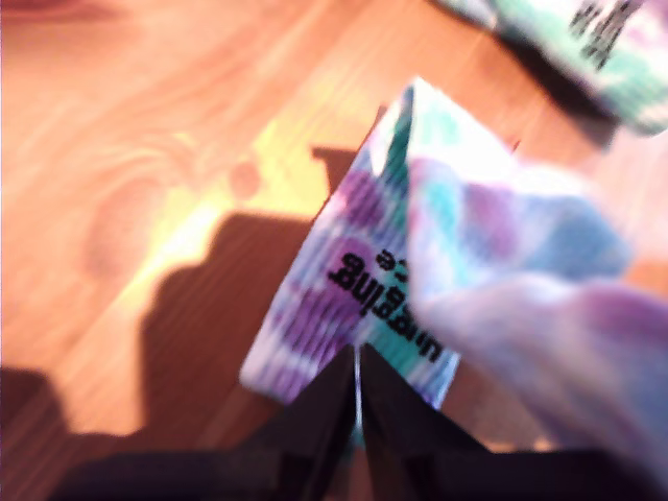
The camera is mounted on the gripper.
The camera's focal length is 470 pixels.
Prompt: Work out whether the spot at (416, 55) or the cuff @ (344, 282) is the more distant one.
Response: the spot at (416, 55)

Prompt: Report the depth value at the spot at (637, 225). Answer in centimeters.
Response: around 26.2 cm

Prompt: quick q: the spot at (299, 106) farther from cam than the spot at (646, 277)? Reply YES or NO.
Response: NO

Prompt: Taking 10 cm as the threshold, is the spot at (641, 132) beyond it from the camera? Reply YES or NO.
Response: YES

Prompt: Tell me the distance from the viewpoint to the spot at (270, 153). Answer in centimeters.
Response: around 17.3 cm

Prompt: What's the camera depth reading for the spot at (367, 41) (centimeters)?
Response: around 19.8 cm

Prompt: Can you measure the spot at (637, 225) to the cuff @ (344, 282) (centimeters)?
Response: around 18.7 cm

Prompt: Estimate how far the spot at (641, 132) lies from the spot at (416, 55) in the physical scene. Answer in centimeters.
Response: around 12.6 cm

